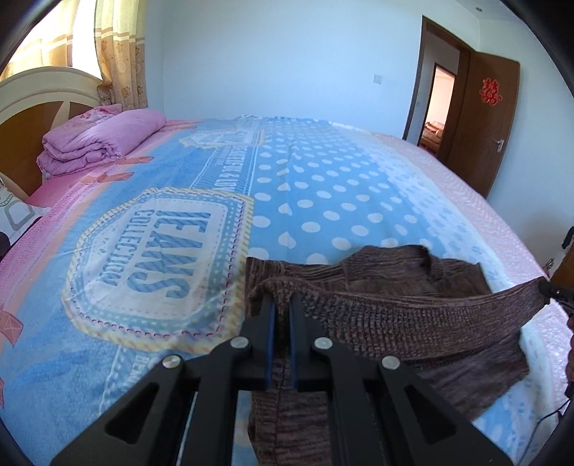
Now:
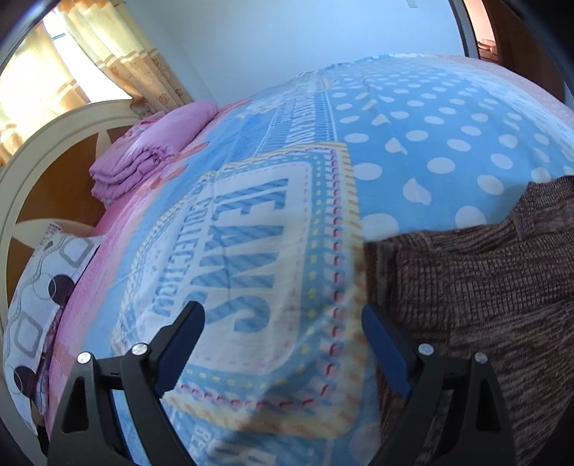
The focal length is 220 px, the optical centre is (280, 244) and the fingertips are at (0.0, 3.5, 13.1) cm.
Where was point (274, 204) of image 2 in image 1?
[199, 228]
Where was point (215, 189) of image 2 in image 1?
[157, 205]
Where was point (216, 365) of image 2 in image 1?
[153, 316]
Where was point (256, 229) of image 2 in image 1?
[185, 241]
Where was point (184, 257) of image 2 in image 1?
[129, 248]
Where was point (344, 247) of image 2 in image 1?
[235, 261]
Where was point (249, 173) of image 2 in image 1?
[184, 201]
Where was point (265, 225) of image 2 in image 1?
[191, 240]
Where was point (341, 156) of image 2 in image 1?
[248, 208]
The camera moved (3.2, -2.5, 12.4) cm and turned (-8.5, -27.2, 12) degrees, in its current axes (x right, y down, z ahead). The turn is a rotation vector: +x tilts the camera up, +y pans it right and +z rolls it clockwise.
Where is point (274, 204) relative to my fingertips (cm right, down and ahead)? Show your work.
Same point in image 1: (199, 228)
Lens distortion: too large to triangulate
Estimated depth ≈ 21.9 cm
Right of the camera = (x − centre x) × depth / focal length = (274 − 280) × 21.9 / 220 = -0.6 cm
Down from the camera = (y − centre y) × depth / focal length = (204 − 244) × 21.9 / 220 = -4.0 cm
From the fingertips = (right, down, depth) − fingertips = (-0.6, -4.0, 21.9) − (0.0, 3.5, 13.1) = (-0.6, -7.5, 8.8) cm
If I closed now, would that point be between the fingertips? no
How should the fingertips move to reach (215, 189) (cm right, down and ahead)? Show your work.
Same point in image 1: (157, 205)
Lens distortion: too large to triangulate
Estimated depth ≈ 29.9 cm
Right of the camera ≈ -9.3 cm
Down from the camera ≈ -7.9 cm
From the fingertips = (right, down, depth) − fingertips = (-9.3, -7.9, 29.9) − (0.0, 3.5, 13.1) = (-9.3, -11.4, 16.8) cm
If I closed now, would that point be between the fingertips? no
